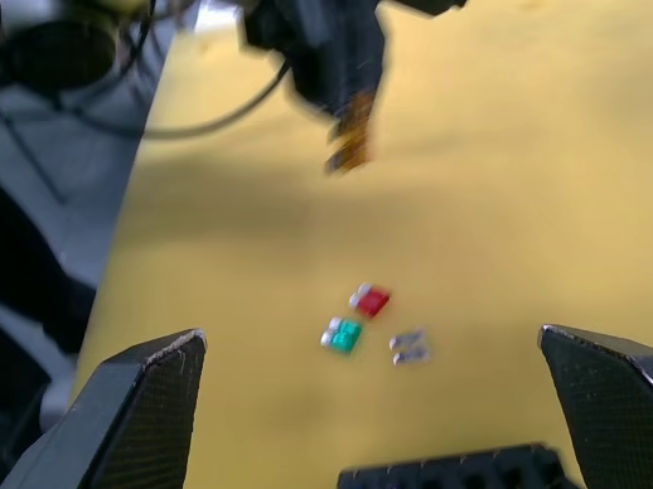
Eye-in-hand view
* **the green fuse width (real) (millimetres):** 17
* **camera range to the green fuse (millimetres):** 262
